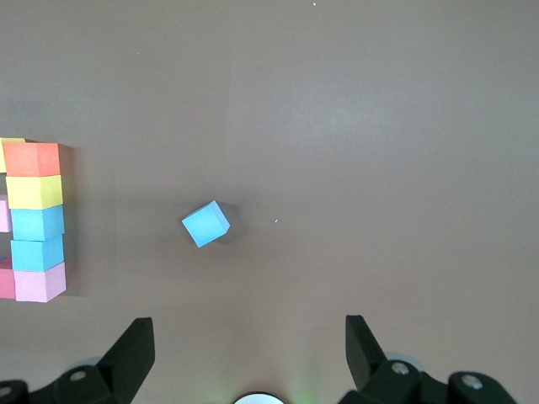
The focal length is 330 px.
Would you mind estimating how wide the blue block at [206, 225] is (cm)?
7.7cm
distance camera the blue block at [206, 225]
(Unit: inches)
23.5in
